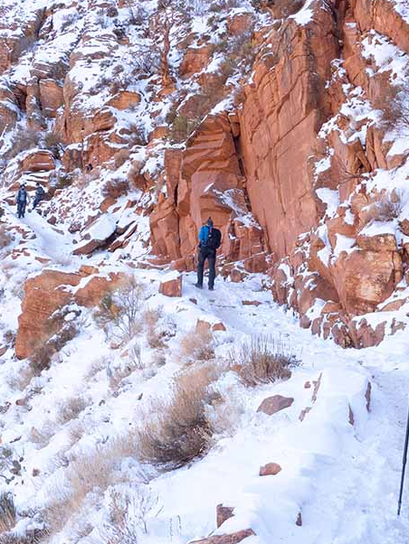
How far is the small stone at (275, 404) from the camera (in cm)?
571.1
